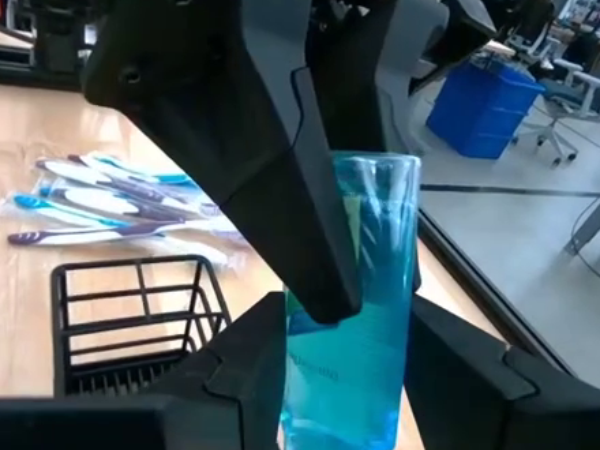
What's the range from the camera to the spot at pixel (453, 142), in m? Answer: around 3.244m
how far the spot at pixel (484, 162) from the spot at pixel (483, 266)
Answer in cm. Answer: around 137.6cm
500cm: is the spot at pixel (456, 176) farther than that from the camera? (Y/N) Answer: N
